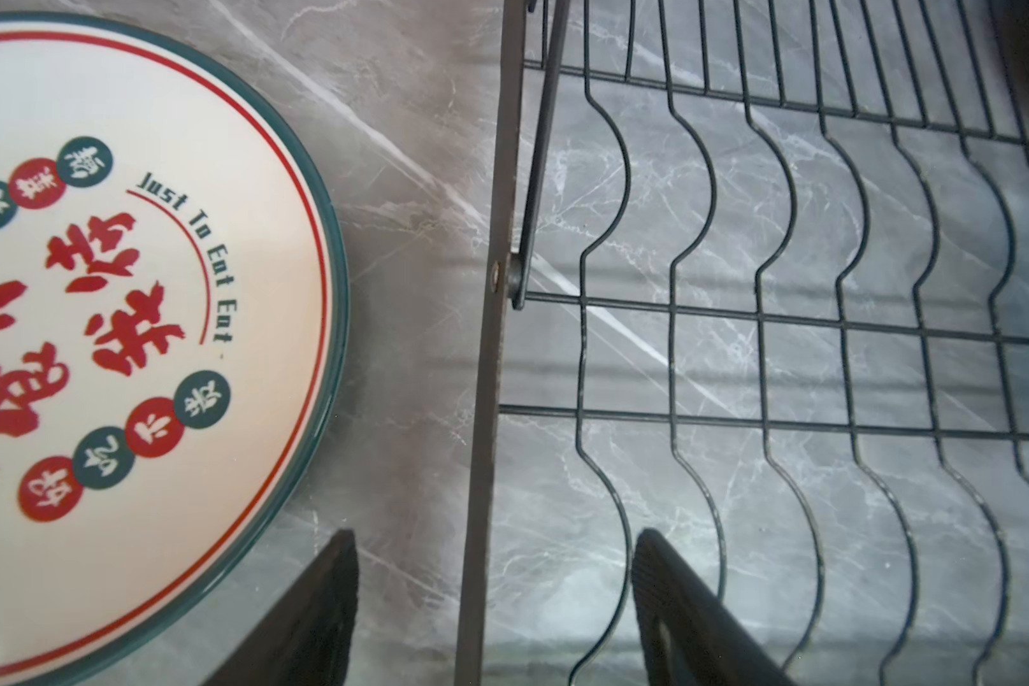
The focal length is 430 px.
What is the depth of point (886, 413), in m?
0.186
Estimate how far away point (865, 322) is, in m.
0.192
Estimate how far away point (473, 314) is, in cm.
17.3
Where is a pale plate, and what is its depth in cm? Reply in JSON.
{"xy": [125, 281], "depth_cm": 15.4}
